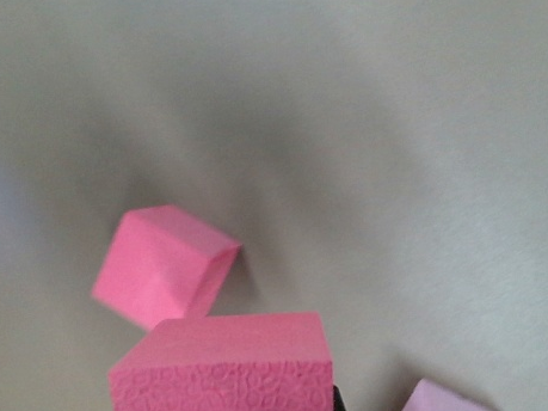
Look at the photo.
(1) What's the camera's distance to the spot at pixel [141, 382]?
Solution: Close to 11.7 centimeters.
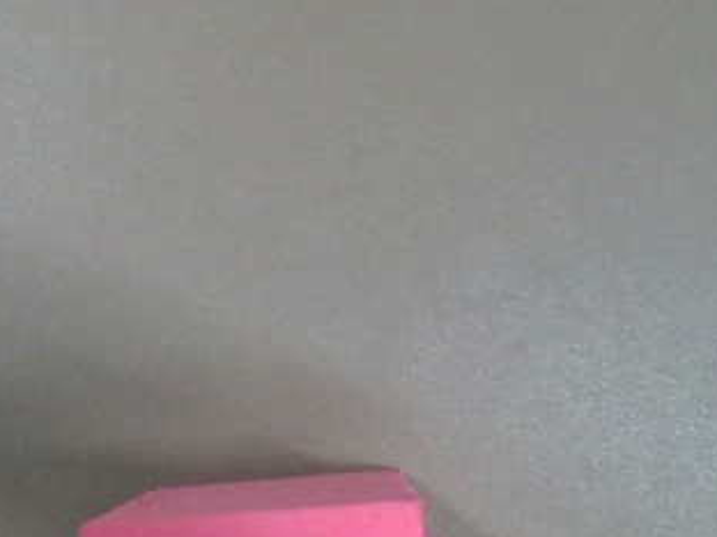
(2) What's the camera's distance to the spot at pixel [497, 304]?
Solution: Close to 21.3 centimeters.
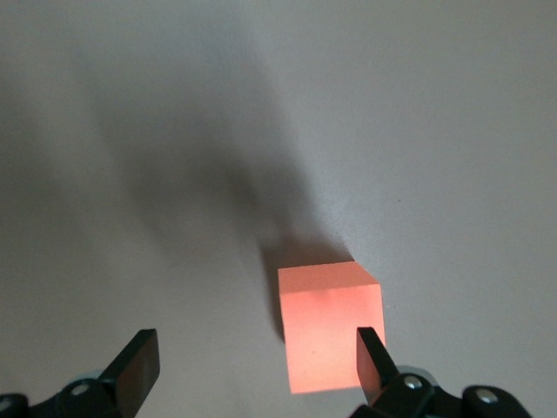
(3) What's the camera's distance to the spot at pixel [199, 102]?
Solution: Close to 23.8 centimeters.
